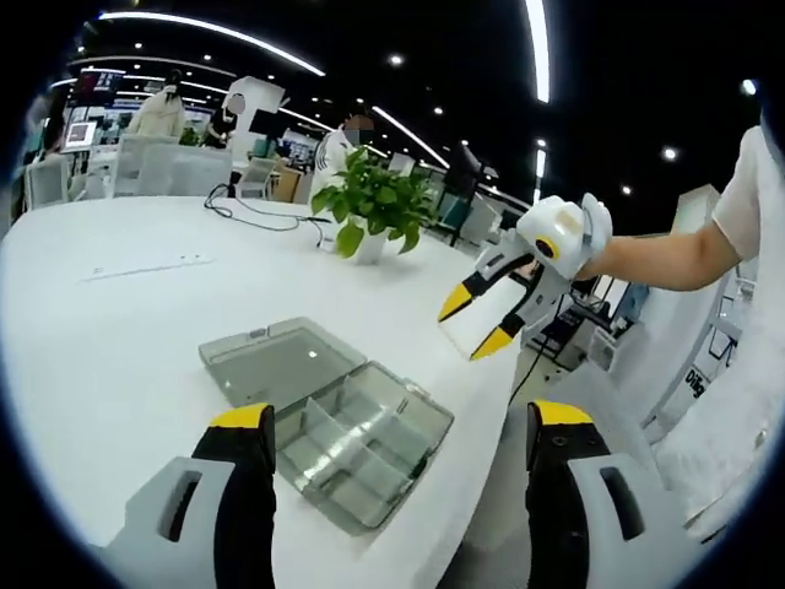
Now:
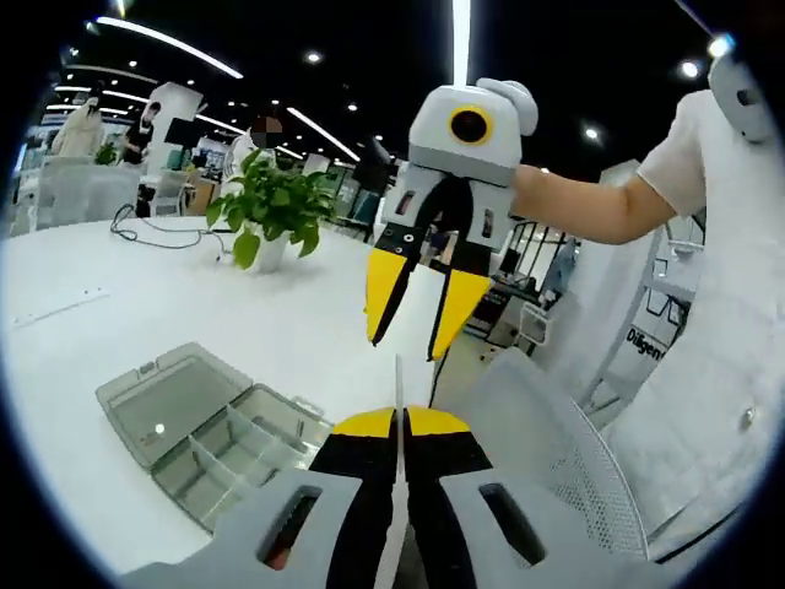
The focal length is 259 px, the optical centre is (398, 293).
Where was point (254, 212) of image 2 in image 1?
[360, 207]
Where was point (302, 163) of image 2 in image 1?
[387, 162]
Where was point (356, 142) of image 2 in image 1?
[442, 146]
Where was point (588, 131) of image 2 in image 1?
[668, 153]
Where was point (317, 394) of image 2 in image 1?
[415, 379]
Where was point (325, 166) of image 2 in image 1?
[410, 166]
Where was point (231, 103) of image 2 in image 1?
[314, 99]
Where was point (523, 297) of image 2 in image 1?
[595, 321]
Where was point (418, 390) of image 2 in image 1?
[501, 390]
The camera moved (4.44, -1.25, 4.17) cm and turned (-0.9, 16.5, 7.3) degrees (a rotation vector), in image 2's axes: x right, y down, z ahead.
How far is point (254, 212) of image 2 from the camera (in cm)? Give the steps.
Match in image 1: (360, 207)
Lens distortion: too large to triangulate
Depth ≈ 52.6 cm
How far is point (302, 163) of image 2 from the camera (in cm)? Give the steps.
Match in image 1: (387, 162)
Lens distortion: too large to triangulate
Depth ≈ 488.5 cm
